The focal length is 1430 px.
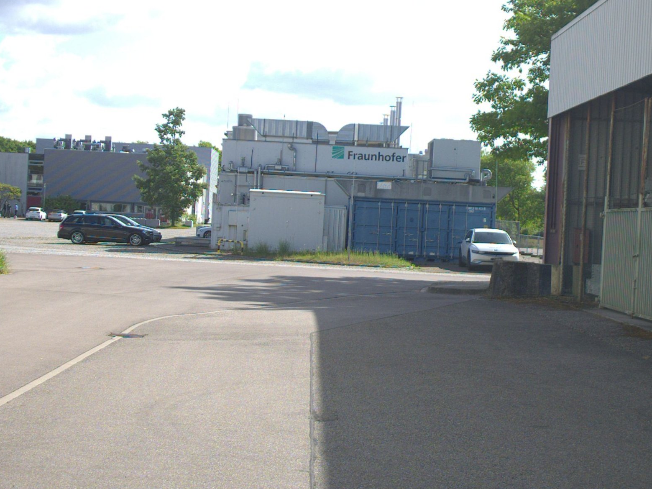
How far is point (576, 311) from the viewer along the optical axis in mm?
25898

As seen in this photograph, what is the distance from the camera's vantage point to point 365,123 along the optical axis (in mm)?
66292

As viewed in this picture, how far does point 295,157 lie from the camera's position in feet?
217

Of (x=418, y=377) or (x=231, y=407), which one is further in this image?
(x=418, y=377)

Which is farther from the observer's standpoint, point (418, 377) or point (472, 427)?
point (418, 377)

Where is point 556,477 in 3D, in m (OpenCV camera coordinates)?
(1.41, 1.42, 8.82)

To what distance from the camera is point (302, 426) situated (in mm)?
10668

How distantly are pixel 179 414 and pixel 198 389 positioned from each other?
1.73m

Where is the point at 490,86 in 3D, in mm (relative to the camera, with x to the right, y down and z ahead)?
(4802, -4577, 41950)

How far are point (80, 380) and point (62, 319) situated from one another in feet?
23.7

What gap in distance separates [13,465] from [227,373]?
5655 millimetres

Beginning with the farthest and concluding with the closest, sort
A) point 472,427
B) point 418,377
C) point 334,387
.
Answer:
point 418,377 > point 334,387 > point 472,427

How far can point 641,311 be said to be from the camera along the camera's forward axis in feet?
78.8

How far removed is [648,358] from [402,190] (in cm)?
4262

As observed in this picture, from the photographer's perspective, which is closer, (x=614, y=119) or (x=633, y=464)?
(x=633, y=464)

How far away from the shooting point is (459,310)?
85.1 ft

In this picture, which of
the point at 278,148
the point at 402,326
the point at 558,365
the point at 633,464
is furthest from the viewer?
the point at 278,148

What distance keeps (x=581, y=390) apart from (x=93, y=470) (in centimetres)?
636

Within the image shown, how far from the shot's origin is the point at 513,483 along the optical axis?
8.50 metres

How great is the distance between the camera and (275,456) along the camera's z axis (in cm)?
920

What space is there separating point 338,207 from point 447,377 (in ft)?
157

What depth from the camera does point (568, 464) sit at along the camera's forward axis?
365 inches

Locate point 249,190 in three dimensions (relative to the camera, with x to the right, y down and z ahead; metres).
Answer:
(-3.52, -2.43, 65.64)
